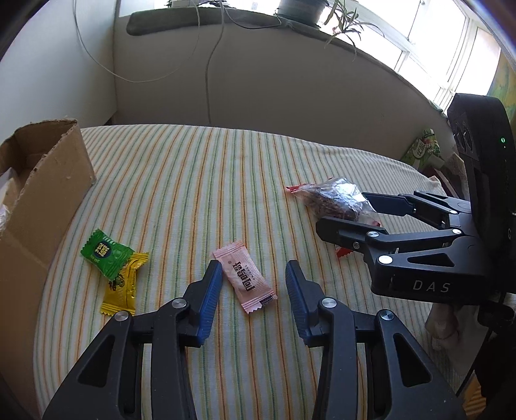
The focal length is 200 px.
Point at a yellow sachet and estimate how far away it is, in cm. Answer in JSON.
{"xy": [121, 290], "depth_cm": 9.2}
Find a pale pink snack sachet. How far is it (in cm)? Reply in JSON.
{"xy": [253, 292], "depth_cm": 11.7}
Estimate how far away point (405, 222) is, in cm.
19.7
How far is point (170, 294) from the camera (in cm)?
10.7
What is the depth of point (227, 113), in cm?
51.7
